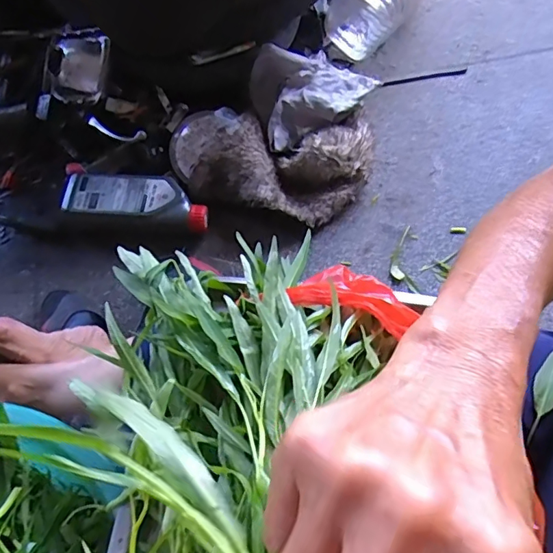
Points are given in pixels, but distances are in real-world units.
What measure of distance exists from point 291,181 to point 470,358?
2.157ft

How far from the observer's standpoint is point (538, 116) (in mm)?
911

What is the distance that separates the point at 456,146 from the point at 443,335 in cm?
78.6

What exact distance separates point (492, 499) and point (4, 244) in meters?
0.877

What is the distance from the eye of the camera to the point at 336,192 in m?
0.816

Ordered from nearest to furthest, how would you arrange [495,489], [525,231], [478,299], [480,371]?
1. [495,489]
2. [480,371]
3. [478,299]
4. [525,231]

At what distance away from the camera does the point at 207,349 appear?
369 millimetres

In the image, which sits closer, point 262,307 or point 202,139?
point 262,307

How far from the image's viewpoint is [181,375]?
1.256 ft

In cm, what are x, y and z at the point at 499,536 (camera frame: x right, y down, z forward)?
(5.4, 6.3, 12.2)

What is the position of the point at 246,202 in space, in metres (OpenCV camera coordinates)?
(-0.047, -0.116, 0.786)

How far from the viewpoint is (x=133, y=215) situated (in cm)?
78.4

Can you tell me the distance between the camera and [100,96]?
80.1cm

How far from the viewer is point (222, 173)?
0.808m

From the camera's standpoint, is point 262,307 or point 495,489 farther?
point 262,307

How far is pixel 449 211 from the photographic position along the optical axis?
2.754ft

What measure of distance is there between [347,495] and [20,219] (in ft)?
2.830

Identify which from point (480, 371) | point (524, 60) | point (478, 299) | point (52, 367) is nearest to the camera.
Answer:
point (480, 371)

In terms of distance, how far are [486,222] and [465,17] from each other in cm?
92.5

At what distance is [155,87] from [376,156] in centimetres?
39.3

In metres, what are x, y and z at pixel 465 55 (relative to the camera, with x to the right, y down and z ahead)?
(0.364, -0.427, 0.964)

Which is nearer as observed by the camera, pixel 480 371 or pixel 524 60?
pixel 480 371

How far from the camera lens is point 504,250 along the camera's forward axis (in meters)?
0.248
